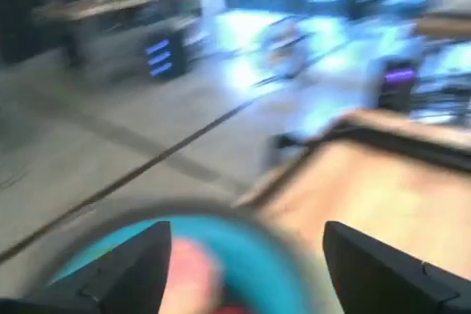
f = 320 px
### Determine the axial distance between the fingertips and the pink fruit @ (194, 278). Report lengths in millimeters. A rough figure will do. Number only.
97

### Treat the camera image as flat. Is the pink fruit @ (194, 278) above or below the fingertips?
below

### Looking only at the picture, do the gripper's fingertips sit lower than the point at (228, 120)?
yes

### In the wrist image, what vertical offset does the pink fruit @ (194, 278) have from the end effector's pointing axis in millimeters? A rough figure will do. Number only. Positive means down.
91

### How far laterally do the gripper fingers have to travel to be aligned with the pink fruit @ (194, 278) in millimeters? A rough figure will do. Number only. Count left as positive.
32

